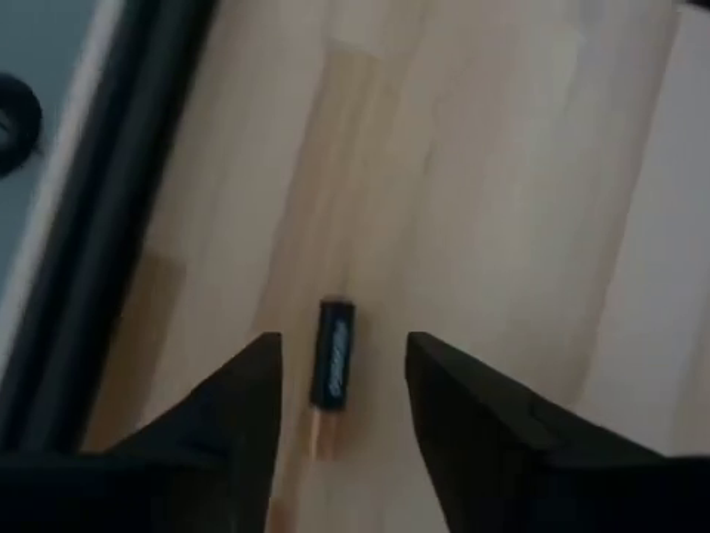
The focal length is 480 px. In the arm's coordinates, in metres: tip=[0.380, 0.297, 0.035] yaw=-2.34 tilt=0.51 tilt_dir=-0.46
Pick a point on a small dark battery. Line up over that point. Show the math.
Small dark battery: pixel (337, 310)
Spot straight below the gripper: (345, 352)
Offset right in the image: about -0.002 m
Offset up in the image: about 0.011 m
Image right, in the arm's axes = (cos(yaw), sin(yaw)) = (cos(-2.34), sin(-2.34)) = (-0.696, -0.718)
Image up, in the arm's axes = (-sin(yaw), cos(yaw)) = (0.718, -0.696)
Move = offset right * image right + offset up * image up = -0.002 * (-0.696, -0.718) + 0.011 * (0.718, -0.696) = (0.009, -0.006) m
Goal = tip + move = (0.380, 0.297) + (0.009, -0.006) = (0.389, 0.291) m
Distance to move = sqrt(0.009^2 + (-0.006)^2) = 0.011 m
Lined up before moving (within 0.02 m)? 0.011 < 0.02, so yes
